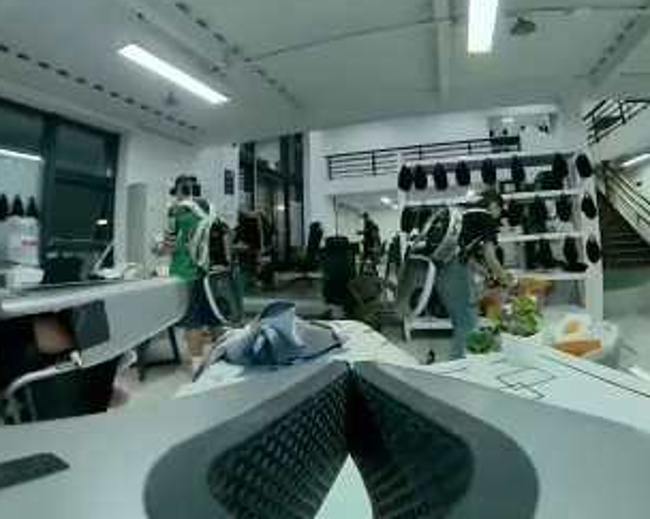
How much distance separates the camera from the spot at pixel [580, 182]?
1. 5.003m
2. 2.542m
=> 2
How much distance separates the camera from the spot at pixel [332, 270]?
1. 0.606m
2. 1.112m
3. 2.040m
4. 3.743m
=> 4
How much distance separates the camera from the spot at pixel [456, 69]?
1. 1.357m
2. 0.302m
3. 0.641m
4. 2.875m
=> 4
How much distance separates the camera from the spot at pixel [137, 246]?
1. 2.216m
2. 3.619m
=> 2
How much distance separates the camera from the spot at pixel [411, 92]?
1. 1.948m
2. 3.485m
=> 2
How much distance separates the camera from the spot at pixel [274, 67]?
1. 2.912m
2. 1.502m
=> 1
